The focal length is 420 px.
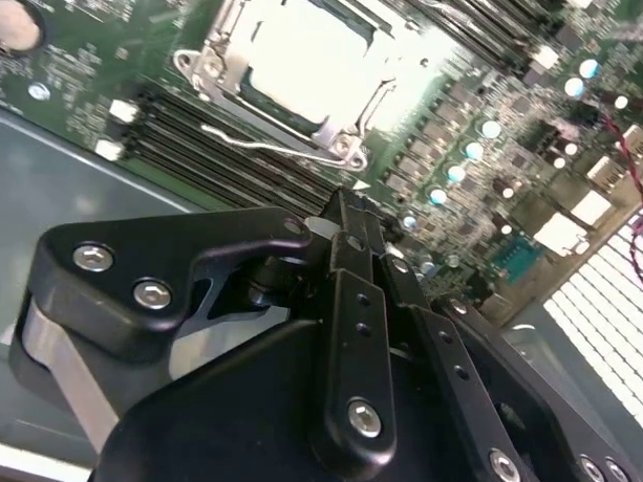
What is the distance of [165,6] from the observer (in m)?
0.176

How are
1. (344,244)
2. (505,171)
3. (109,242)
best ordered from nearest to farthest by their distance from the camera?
(109,242) → (344,244) → (505,171)

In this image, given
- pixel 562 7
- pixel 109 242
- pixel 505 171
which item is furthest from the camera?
pixel 505 171

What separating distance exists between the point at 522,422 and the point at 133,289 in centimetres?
8.6

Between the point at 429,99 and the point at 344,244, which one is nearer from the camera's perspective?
the point at 344,244

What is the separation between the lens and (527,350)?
0.194 m

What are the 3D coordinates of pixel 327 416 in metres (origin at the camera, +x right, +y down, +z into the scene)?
(0.001, 0.025, 0.060)

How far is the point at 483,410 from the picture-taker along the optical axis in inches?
2.96

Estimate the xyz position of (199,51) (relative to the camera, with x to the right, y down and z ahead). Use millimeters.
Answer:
(-55, -85, 185)

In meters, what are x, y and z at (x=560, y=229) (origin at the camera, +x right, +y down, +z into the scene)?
(0.118, -0.005, 0.204)

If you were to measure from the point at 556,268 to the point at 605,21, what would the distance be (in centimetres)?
11.9

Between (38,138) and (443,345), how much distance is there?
203 millimetres

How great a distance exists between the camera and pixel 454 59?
0.626ft

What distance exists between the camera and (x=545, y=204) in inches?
8.32

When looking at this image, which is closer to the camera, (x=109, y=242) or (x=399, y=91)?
(x=109, y=242)

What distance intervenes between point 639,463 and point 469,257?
12.1 cm

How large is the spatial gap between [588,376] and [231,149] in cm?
19.4

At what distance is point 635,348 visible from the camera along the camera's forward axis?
0.551 feet

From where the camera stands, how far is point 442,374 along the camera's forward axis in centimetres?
8.1

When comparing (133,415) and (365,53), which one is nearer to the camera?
(133,415)

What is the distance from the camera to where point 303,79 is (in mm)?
185

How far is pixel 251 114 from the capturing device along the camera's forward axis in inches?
7.74
